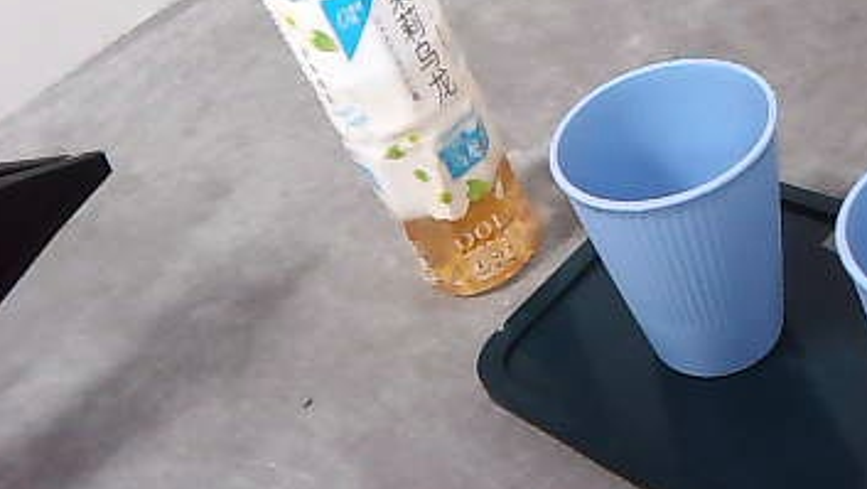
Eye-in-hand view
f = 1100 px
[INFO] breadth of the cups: 7.0cm
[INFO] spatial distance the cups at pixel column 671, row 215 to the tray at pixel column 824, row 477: 10.8cm
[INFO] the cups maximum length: 11.9cm
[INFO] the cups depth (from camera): 36.3cm
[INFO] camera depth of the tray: 38.5cm
